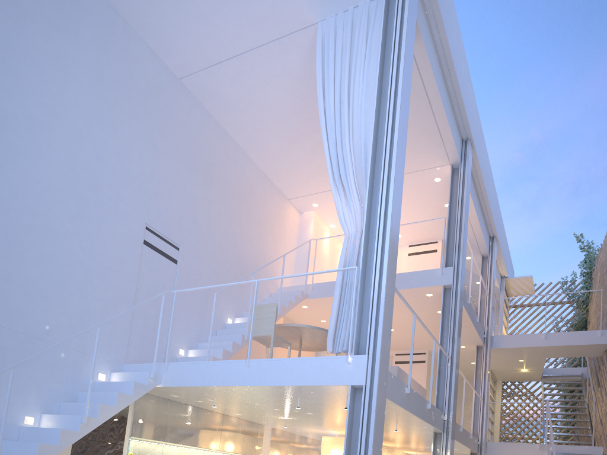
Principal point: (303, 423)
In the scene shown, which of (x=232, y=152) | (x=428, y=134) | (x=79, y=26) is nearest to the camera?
(x=79, y=26)

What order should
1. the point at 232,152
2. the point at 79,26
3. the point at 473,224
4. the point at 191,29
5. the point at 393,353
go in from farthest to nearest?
the point at 393,353
the point at 473,224
the point at 232,152
the point at 191,29
the point at 79,26

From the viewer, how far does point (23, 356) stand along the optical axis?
9.24ft

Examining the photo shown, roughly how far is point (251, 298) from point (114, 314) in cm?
118

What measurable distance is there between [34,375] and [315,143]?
127 inches

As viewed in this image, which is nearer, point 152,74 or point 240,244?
point 152,74

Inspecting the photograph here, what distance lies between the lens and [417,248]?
5.98 metres

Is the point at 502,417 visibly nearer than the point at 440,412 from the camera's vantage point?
No

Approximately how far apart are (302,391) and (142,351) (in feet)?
4.61

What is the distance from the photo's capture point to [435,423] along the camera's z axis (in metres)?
3.93

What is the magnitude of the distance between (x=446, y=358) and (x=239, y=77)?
2.80 m

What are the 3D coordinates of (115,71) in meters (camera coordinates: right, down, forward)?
(-1.28, -2.39, 3.31)

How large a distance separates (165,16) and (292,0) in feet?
2.93

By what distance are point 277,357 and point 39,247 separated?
270 cm

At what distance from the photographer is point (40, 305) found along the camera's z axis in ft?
9.49

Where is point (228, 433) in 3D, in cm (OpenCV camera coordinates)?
(-69, 10, 451)

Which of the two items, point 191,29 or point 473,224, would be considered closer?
point 191,29

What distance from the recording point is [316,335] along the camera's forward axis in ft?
11.2

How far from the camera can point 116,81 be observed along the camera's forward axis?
10.9ft

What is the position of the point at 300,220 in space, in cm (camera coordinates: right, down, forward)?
(-4, -232, 557)

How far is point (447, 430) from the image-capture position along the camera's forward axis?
4187mm

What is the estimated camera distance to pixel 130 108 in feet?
11.2

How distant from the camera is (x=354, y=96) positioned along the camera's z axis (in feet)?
9.97
